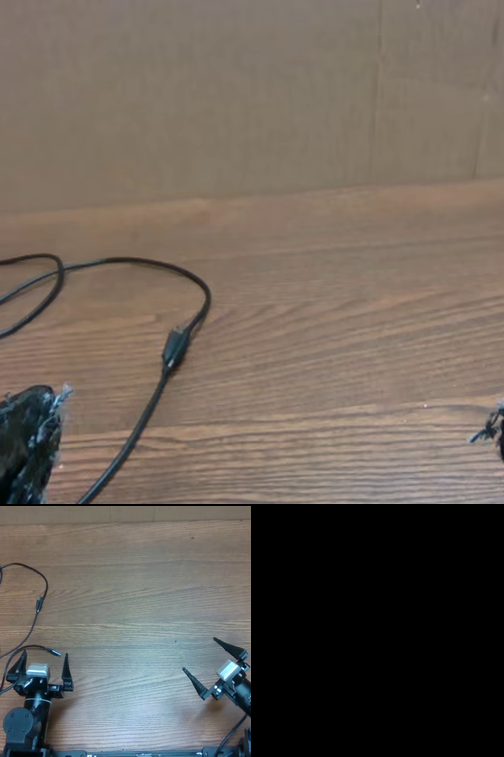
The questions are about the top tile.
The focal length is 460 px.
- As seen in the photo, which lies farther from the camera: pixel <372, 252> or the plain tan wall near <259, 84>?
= plain tan wall near <259, 84>
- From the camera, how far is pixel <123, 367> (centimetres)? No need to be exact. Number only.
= 35
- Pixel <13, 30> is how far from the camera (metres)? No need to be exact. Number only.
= 0.54
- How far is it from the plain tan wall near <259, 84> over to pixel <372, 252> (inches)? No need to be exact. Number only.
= 10
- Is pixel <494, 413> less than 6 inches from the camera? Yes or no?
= no
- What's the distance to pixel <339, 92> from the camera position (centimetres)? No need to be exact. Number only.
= 57
